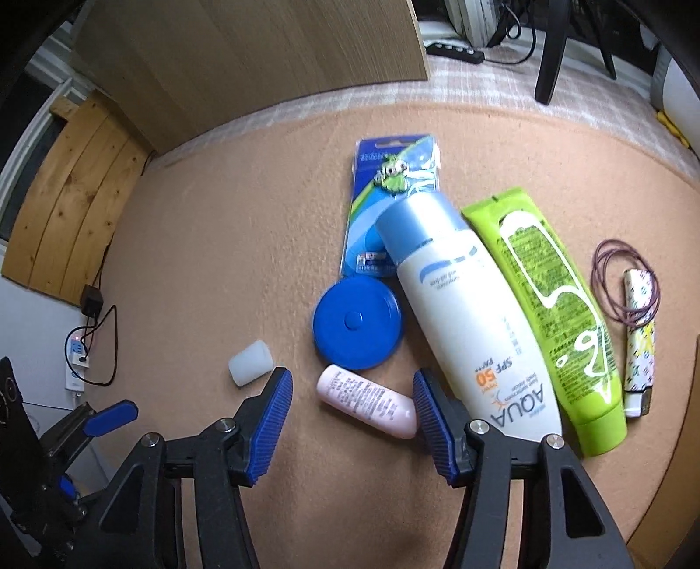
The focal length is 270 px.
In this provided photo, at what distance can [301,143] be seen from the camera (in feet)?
0.723

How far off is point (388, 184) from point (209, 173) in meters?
0.247

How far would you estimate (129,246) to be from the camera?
339mm

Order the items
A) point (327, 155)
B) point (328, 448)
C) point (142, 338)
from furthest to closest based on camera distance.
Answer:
point (142, 338) → point (327, 155) → point (328, 448)

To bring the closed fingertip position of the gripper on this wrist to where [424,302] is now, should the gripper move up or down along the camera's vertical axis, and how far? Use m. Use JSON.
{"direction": "up", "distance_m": 0.037}

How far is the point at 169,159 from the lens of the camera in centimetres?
37.7

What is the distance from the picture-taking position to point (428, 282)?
0.115 meters

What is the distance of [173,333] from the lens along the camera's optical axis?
22.3cm

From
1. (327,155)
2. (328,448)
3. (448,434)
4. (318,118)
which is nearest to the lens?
(448,434)

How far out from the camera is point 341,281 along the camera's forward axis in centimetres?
15.0

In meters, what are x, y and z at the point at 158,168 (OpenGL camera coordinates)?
(-0.391, 0.275, -0.392)

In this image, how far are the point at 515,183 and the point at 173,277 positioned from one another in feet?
1.045

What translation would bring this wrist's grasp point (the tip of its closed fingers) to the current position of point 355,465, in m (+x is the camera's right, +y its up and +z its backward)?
(0.001, -0.055, -0.005)

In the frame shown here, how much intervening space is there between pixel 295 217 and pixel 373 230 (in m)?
0.068

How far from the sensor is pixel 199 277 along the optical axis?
0.224 meters

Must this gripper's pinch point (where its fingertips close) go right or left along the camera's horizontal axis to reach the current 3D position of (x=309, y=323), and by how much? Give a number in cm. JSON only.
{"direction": "left", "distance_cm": 2.8}

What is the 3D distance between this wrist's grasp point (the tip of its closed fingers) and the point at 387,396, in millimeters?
19

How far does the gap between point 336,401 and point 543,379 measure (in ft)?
0.325

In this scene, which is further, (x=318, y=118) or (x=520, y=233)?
(x=318, y=118)

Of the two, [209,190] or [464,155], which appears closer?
[464,155]

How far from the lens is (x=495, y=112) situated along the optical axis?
0.155 m

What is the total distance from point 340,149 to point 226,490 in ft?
0.757

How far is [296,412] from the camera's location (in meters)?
0.155

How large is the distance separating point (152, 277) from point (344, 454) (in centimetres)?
30.1

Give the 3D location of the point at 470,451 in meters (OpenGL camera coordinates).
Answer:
(0.036, -0.045, -0.068)

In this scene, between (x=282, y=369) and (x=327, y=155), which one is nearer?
(x=282, y=369)

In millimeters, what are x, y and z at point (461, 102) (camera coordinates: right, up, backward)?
(95, 175, -171)
